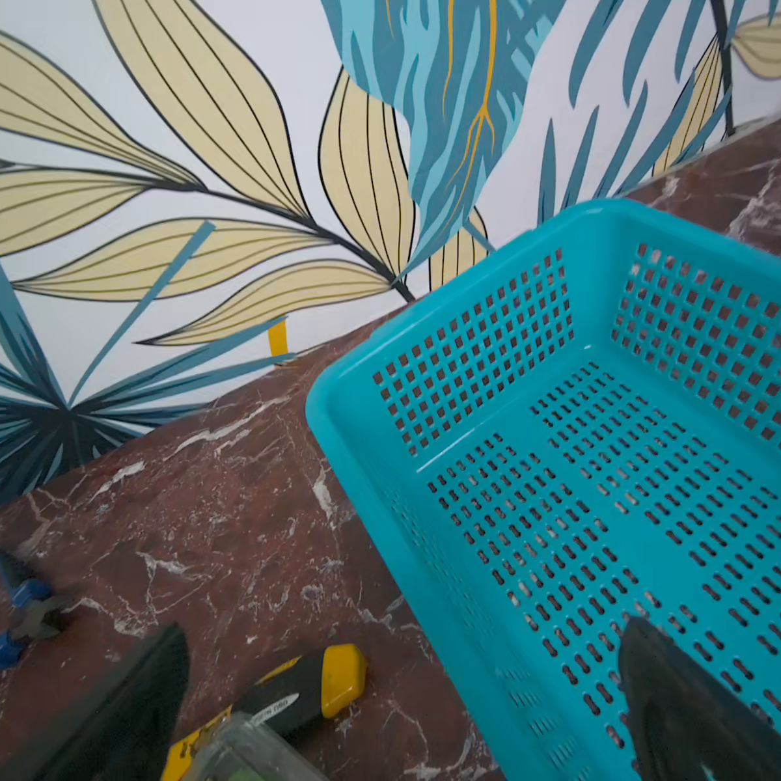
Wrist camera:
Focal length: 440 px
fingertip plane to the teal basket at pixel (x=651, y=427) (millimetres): 205
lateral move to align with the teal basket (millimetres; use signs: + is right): 179
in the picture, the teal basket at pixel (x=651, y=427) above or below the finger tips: above
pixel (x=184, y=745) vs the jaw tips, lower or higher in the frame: lower
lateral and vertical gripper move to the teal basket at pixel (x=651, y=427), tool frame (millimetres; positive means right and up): 179, -76
